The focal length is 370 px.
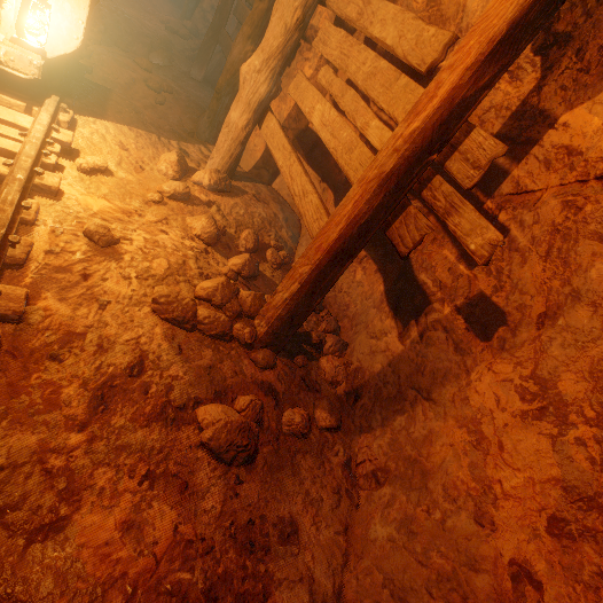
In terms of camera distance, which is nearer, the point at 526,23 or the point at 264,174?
the point at 526,23

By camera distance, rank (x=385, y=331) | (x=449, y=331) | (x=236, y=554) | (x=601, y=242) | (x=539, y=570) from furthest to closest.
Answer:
1. (x=385, y=331)
2. (x=449, y=331)
3. (x=236, y=554)
4. (x=601, y=242)
5. (x=539, y=570)

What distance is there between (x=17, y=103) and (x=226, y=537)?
12.9 feet

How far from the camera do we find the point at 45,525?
5.29 feet

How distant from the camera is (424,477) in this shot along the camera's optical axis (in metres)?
2.05

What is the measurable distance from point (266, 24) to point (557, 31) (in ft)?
11.5

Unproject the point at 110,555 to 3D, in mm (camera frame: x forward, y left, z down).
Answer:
(1627, 818, 1079)

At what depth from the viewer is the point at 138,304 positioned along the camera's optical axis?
2.41 metres

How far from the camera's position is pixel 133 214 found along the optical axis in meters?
3.16

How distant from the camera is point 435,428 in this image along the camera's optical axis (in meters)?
2.18

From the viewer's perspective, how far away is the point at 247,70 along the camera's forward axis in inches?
147

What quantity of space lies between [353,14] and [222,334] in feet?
9.25

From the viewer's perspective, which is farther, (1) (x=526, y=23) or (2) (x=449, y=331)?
(2) (x=449, y=331)

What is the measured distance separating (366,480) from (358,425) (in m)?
0.40

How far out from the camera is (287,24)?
3441 millimetres

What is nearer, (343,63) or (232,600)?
(232,600)

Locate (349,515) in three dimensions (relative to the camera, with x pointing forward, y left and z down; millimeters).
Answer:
(2197, -271, 1223)

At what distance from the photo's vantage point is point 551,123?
203cm

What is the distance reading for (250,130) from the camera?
13.2 ft

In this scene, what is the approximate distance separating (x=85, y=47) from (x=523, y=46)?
541cm

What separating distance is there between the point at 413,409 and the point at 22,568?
2039 mm

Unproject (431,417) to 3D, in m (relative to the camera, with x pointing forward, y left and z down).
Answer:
(2.24, -0.77, 0.68)

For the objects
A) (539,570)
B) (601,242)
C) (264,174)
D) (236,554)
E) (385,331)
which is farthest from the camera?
(264,174)
